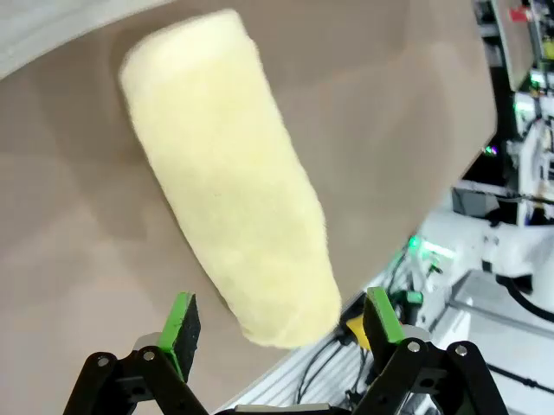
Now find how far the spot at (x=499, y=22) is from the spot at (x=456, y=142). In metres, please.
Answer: 1.272 m
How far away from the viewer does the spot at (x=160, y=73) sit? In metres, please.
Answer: 0.134 m
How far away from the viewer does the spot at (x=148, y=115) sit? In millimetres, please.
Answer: 146 mm
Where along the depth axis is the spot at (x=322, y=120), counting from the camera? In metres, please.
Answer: 0.273 m
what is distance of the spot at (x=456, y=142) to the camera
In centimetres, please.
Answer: 45.1 cm
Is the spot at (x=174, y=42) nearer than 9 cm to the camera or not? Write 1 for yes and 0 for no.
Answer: 0
